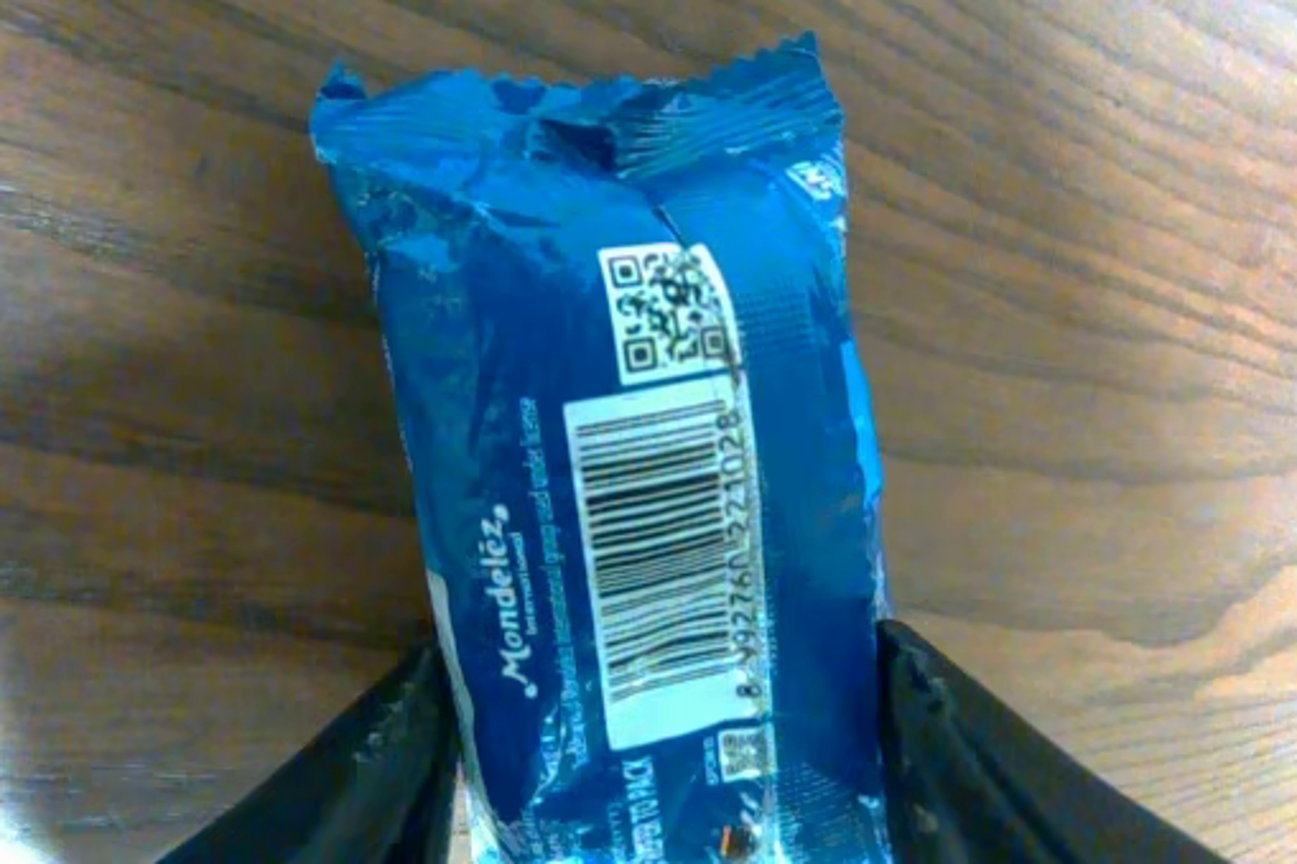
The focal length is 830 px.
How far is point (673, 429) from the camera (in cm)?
7.3
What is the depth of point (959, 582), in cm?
14.3
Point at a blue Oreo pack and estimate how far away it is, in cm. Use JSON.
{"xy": [600, 225], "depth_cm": 7.0}
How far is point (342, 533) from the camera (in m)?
0.089
